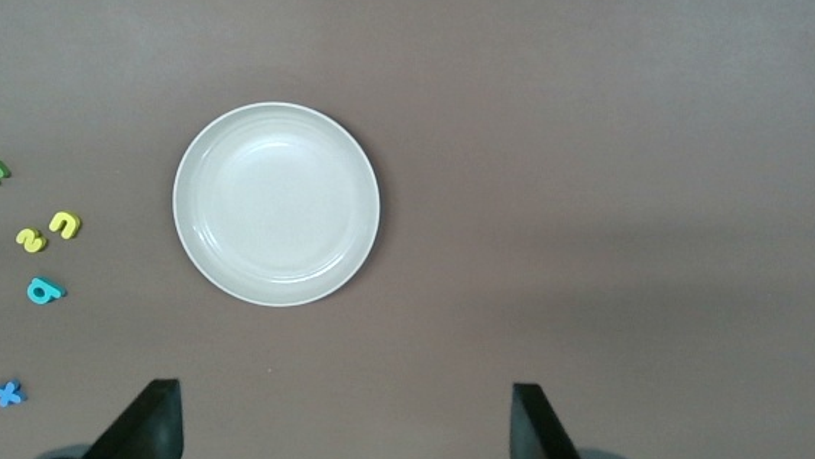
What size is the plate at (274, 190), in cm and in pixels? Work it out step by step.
Physical size ≈ 19.7 cm
Edges: (174, 204), (378, 204)
Size in the image = 378 - 174 = 204 px
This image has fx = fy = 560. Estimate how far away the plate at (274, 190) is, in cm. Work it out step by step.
Depth = focal length × physical size / size in the image = 560 × 19.7 / 204 = 54.1 cm
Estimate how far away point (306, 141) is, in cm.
54.3
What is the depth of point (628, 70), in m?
0.536
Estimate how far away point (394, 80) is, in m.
0.540
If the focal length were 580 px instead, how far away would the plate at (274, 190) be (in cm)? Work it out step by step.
Depth = focal length × physical size / size in the image = 580 × 19.7 / 204 = 56.0 cm
